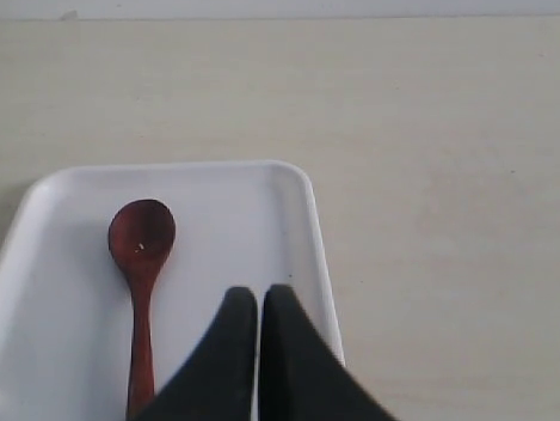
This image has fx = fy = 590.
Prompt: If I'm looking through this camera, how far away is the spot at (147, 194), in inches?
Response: I'd say 16.4 inches.

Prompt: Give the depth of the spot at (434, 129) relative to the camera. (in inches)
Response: That's 18.6 inches.

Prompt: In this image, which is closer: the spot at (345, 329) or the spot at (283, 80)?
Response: The spot at (345, 329) is closer.

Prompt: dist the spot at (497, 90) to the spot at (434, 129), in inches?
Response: Roughly 3.6 inches.

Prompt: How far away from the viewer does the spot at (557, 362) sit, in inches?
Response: The camera is 12.4 inches from the spot at (557, 362).

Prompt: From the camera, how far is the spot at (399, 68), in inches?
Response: Close to 21.7 inches.

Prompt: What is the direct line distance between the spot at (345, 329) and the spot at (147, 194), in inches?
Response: About 6.9 inches, straight-line.

